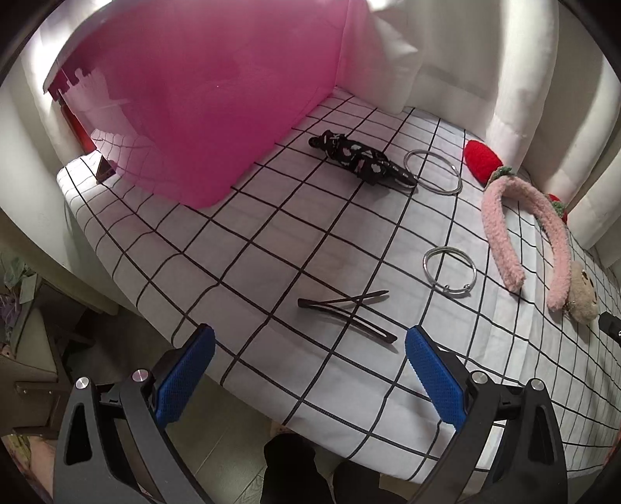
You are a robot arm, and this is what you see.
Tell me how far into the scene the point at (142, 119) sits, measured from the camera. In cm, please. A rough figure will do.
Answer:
10 cm
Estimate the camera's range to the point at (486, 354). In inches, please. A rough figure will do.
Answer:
5 in
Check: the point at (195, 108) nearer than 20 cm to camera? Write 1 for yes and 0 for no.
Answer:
1
